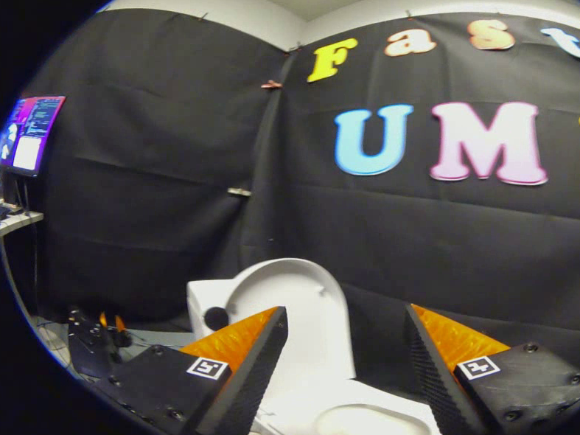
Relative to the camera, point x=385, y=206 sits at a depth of 31 inches.
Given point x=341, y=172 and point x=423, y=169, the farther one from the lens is point x=341, y=172.
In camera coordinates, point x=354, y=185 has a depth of 35 inches.
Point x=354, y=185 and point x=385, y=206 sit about 7 inches from each other.
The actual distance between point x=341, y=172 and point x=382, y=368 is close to 36 inches.
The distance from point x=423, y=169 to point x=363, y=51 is 36 inches.
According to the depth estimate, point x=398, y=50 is 32 inches from the camera.
